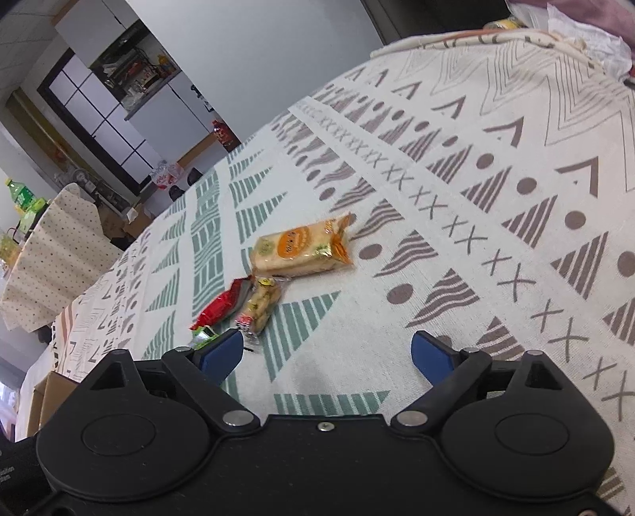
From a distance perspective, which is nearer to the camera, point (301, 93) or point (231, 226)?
point (231, 226)

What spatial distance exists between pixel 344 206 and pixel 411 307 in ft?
0.407

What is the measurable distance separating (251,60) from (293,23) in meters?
0.276

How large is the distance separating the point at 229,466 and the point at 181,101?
2.734 meters

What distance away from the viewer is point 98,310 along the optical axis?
499 millimetres

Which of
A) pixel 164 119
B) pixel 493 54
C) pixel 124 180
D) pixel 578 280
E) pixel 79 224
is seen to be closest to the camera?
pixel 578 280

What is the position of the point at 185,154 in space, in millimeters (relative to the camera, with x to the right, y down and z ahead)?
(-1281, -972, 2369)

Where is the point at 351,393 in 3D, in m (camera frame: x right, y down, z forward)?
(0.015, 0.076, 0.158)

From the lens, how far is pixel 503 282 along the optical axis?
0.148 metres

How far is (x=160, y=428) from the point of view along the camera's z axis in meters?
0.047

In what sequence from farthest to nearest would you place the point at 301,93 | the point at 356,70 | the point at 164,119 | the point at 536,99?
the point at 164,119 → the point at 301,93 → the point at 356,70 → the point at 536,99

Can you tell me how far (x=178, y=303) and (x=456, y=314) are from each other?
30.0 cm

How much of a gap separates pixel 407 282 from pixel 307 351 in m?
0.080

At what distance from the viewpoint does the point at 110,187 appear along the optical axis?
256.9 centimetres

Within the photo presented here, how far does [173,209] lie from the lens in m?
0.528

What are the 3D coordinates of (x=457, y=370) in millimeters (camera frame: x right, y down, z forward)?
(38, 32, 76)

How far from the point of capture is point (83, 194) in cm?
215.6

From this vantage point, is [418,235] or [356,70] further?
[356,70]

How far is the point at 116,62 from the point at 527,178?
10.757 feet

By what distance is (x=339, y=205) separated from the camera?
267 millimetres

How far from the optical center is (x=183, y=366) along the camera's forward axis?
3.03 inches

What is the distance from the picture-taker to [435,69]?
313 millimetres

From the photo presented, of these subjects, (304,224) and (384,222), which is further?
(304,224)
